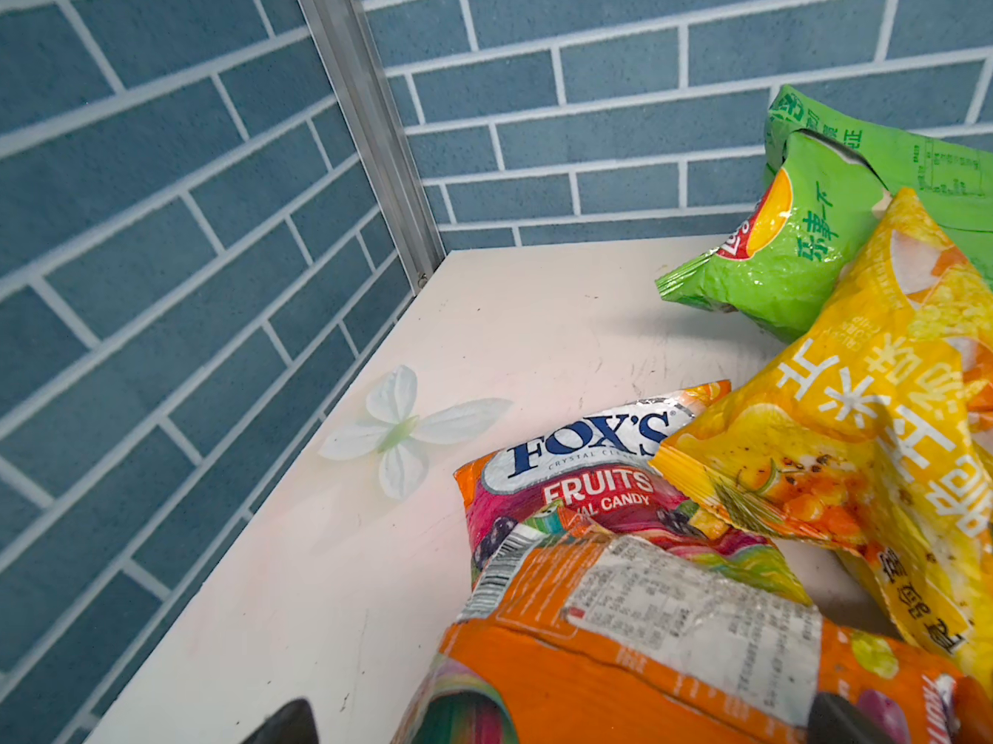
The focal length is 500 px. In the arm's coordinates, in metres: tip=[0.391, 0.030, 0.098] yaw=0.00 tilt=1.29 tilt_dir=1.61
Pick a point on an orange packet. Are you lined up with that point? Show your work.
Orange packet: at (635, 683)
Spot straight below the gripper: (560, 735)
Error right in the picture ≈ 0.016 m
Error up in the picture ≈ 0.009 m
Picture right, in the arm's axes = (cos(yaw), sin(yaw)) = (cos(0.00), sin(0.00)) = (1.000, 0.000)
Picture up, in the arm's axes = (-sin(yaw), cos(yaw)) = (0.000, 1.000)
Move = error right × picture right + error up × picture up = 0.016 × (1.000, 0.000) + 0.009 × (0.000, 1.000) = (0.016, 0.009) m
New position = tip + move = (0.391, 0.030) + (0.016, 0.009) = (0.407, 0.039) m
Distance to move = √(0.016² + 0.009²) = 0.018 m
Lined up (within 0.02 m)? 0.018 < 0.02, so yes
